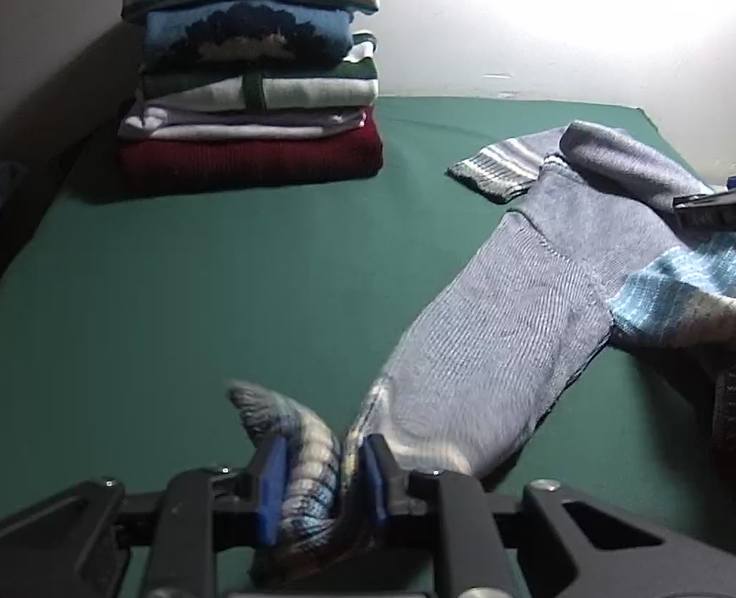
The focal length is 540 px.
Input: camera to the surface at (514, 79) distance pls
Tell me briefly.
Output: 27.9 in, roughly.
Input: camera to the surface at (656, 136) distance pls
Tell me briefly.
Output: 26.5 in, roughly.
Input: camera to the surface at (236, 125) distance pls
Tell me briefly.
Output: 19.1 in, roughly.
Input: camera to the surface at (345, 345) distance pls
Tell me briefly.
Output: 14.1 in, roughly.
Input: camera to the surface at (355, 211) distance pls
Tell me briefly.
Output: 18.9 in, roughly.
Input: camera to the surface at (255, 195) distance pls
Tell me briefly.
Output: 19.6 in, roughly.
